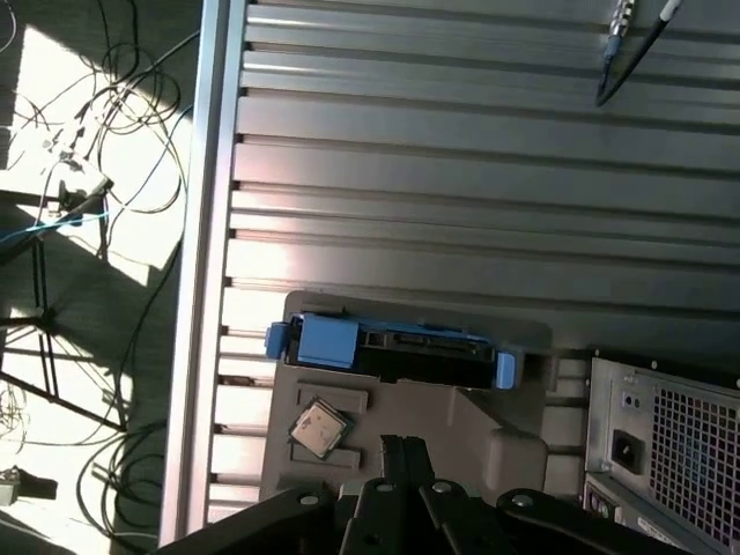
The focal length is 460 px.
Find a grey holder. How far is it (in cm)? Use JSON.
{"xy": [464, 422], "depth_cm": 32.4}
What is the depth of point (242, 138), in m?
0.38
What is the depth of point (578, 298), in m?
0.38
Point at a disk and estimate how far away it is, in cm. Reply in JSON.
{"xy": [393, 347], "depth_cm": 22.0}
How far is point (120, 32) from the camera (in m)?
1.20
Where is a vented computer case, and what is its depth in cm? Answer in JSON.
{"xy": [671, 451], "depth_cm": 28.9}
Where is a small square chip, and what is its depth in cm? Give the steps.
Location: (317, 427)
Edges: (305, 448), (334, 409)
Apparent size = √((334 - 305)² + (448 - 409)²) = 49 px
Physical size ≈ 3.7 cm
Depth = focal length · physical size / apparent size = 460 · 3.7 / 49 = 34.7 cm
